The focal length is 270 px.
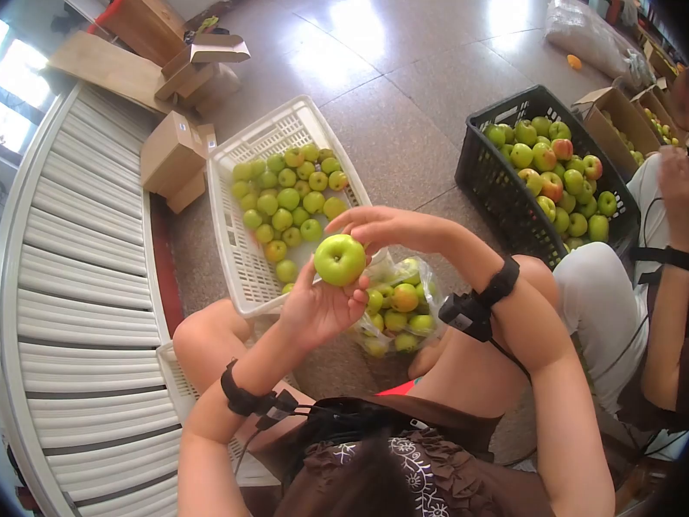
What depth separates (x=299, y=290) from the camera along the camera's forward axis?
306 mm

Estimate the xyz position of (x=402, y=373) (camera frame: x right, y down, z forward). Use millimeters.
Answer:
(170, 329, 700)

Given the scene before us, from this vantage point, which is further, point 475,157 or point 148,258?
point 148,258

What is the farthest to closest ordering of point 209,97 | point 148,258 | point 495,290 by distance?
1. point 209,97
2. point 148,258
3. point 495,290

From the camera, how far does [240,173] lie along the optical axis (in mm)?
766

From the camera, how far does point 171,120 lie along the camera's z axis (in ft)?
2.928

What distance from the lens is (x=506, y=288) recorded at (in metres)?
0.247

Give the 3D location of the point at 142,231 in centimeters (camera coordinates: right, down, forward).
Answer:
(-78.3, -9.7, 81.1)

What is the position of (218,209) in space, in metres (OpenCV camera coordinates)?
(-0.342, -0.132, 0.656)

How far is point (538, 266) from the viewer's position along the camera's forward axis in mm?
288

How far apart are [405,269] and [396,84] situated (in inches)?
31.18

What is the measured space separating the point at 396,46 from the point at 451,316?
4.262 ft

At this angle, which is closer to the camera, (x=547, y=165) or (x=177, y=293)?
(x=547, y=165)

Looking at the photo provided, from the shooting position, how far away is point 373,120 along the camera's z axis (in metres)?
0.899

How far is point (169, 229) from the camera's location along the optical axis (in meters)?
1.050

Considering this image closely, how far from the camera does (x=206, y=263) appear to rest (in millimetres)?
981

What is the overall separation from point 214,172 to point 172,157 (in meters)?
0.361

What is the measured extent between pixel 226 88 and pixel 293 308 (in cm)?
146.8

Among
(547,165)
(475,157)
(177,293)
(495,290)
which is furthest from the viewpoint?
(177,293)

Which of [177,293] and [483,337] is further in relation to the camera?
[177,293]

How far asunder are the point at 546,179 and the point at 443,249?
0.443 meters

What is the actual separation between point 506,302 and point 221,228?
641 millimetres

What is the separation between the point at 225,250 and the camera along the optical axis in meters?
0.616
